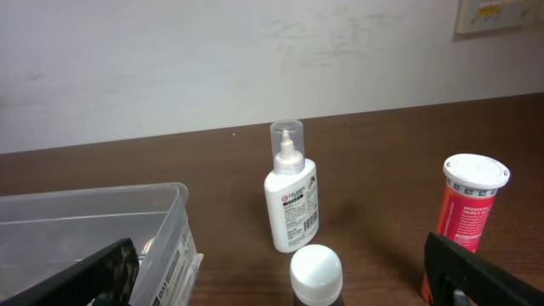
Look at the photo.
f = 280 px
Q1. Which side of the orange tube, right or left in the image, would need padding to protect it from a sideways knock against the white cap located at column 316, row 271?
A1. left

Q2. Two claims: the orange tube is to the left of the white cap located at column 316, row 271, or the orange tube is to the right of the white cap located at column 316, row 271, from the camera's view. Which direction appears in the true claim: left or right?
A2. right

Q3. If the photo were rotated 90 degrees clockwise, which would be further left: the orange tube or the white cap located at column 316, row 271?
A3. the white cap

